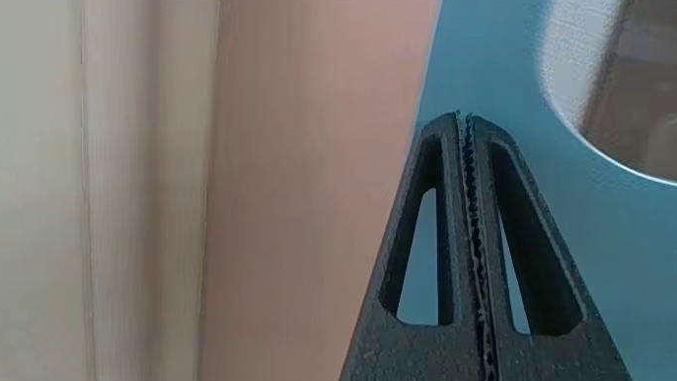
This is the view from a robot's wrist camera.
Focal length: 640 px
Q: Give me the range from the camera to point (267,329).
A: approximately 0.525 metres
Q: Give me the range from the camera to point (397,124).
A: approximately 0.349 metres
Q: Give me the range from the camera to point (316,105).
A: approximately 0.416 metres
